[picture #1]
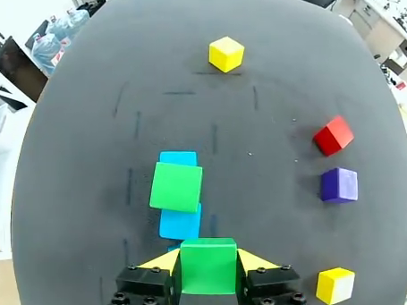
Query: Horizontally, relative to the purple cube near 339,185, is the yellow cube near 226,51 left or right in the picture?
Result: left
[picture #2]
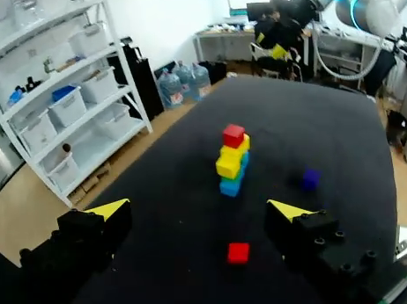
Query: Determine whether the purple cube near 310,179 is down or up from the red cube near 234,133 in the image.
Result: down
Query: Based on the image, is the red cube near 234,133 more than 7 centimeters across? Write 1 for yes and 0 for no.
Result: 0
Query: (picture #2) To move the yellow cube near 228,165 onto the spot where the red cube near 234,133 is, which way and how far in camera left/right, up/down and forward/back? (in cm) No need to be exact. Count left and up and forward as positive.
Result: [-1, +6, +2]
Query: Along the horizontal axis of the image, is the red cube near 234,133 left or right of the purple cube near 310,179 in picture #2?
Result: left
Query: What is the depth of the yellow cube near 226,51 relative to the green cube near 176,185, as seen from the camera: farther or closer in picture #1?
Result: farther
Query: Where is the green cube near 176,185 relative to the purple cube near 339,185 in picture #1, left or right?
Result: left
